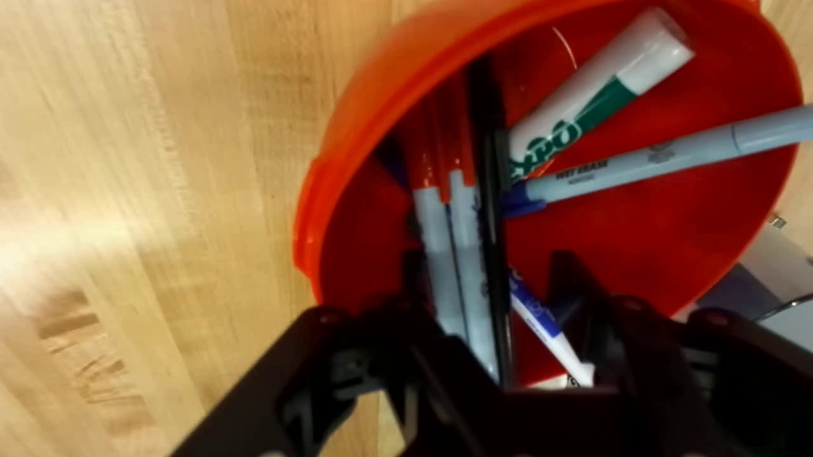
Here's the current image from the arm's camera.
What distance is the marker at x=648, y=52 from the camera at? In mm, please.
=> 112 millimeters
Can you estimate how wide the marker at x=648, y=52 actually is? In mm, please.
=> 15 millimeters
